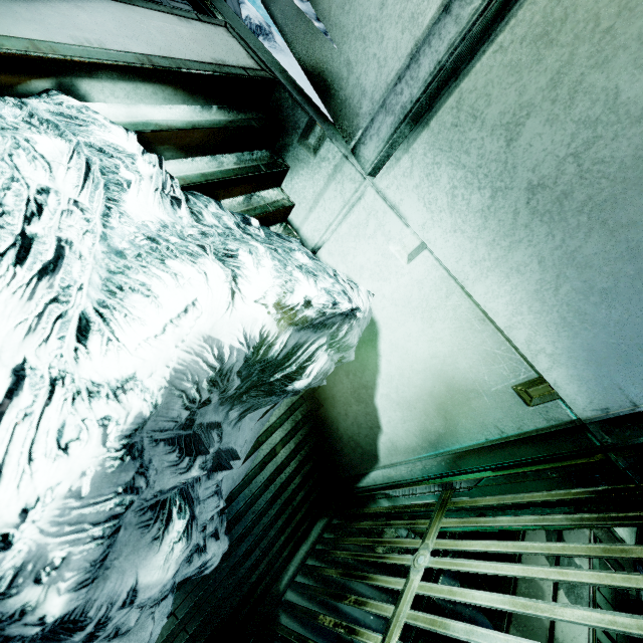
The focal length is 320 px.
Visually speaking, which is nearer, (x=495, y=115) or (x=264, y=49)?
(x=495, y=115)

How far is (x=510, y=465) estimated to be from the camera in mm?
1960

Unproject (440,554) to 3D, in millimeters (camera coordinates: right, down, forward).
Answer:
(1402, 2738, 3785)

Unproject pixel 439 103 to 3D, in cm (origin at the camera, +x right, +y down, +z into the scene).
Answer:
(50, -92, 136)

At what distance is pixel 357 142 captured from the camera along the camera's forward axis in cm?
171

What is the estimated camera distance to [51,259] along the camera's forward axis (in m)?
0.60

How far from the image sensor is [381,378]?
228 centimetres

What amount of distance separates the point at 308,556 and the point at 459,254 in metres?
2.97

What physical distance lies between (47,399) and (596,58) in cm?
175

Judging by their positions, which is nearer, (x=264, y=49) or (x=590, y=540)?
(x=264, y=49)

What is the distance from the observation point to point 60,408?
1.69ft

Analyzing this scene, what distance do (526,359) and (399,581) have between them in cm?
155

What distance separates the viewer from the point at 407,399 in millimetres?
2217

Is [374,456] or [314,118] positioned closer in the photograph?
[314,118]

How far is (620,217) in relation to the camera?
119 centimetres

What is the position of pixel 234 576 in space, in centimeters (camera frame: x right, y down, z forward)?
(-62, 183, 231)

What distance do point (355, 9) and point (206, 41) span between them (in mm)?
747

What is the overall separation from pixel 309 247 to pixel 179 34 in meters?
1.19

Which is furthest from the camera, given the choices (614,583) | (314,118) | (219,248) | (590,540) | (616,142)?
(590,540)

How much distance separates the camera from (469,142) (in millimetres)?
1359

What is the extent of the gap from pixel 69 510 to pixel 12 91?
1281 millimetres

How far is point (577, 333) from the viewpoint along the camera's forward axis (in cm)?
144

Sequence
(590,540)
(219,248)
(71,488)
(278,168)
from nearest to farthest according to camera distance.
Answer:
(71,488)
(219,248)
(278,168)
(590,540)
